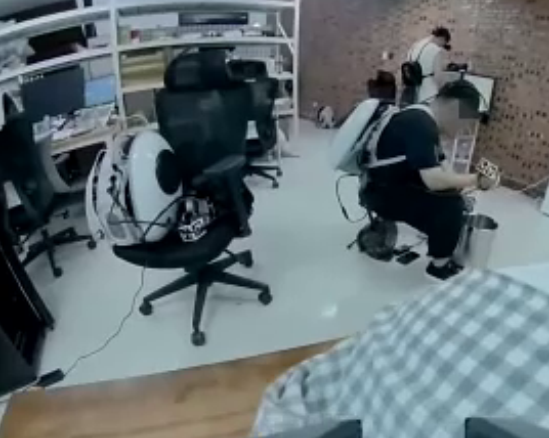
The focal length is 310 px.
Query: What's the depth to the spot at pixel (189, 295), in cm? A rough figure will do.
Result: Estimated at 163 centimeters.
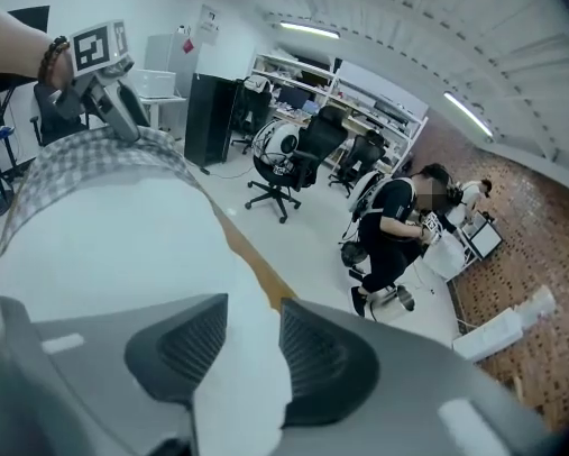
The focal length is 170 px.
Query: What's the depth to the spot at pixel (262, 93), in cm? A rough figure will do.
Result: Estimated at 184 centimeters.
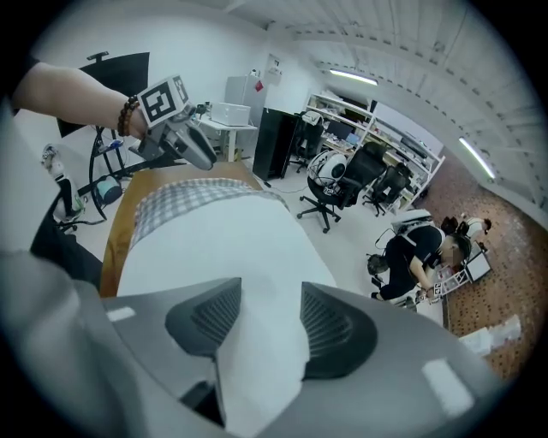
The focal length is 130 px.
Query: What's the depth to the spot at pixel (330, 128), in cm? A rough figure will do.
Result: Estimated at 259 centimeters.
